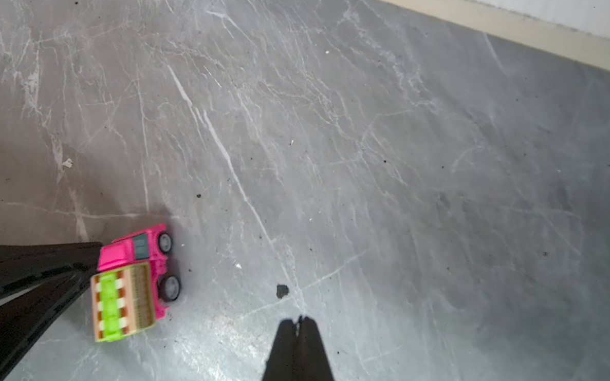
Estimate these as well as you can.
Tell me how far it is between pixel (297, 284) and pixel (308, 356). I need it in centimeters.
10.7 cm
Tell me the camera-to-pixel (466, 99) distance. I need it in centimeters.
17.4 cm
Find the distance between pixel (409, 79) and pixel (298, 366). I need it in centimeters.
14.7 cm
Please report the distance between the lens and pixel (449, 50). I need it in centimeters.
17.7 cm
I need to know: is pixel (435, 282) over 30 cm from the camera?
No
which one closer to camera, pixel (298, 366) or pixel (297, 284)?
Pixel (298, 366)
